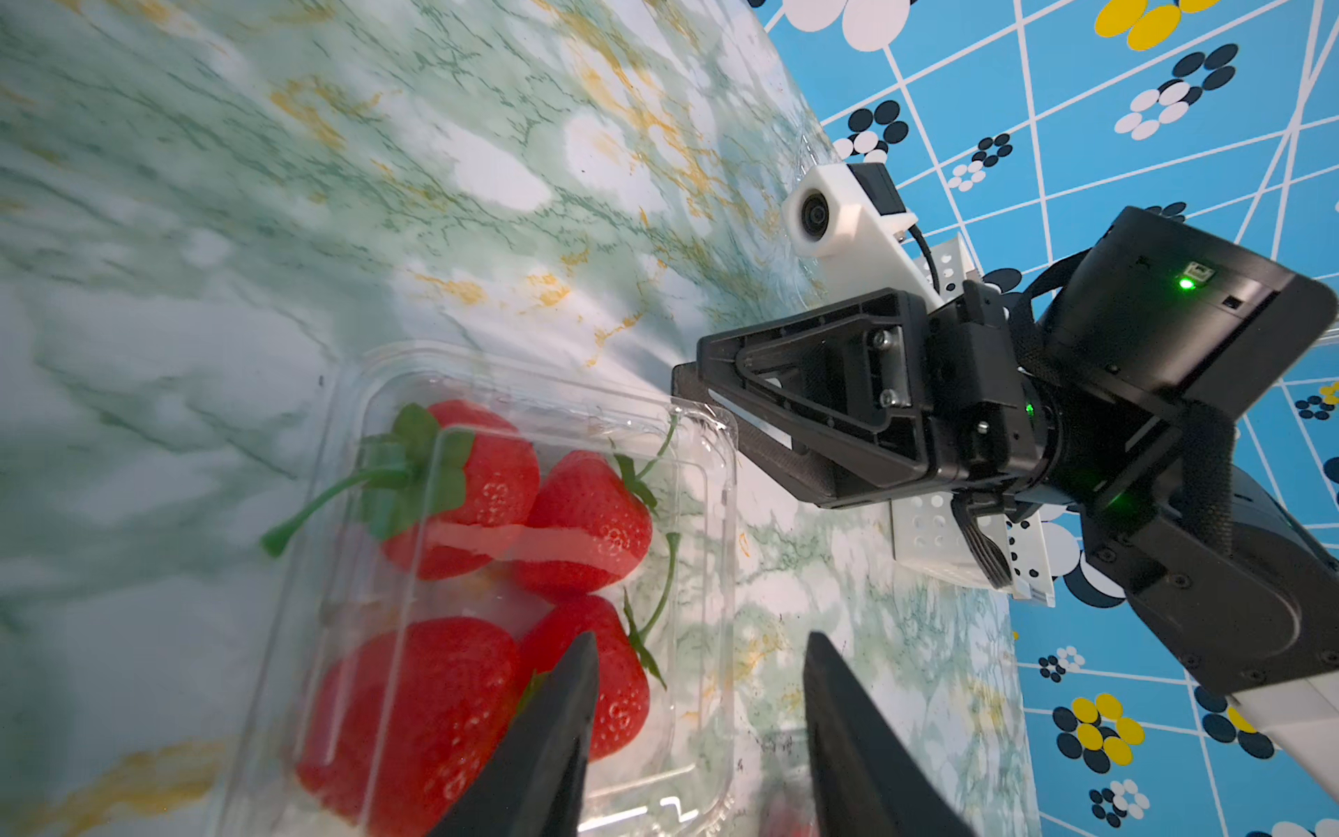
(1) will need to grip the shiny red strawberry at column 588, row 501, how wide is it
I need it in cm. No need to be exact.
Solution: 4
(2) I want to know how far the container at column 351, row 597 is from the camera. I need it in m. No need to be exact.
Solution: 0.12
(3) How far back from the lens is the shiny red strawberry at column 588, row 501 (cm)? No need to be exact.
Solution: 14
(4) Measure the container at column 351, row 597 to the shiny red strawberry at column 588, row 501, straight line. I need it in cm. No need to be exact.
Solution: 6
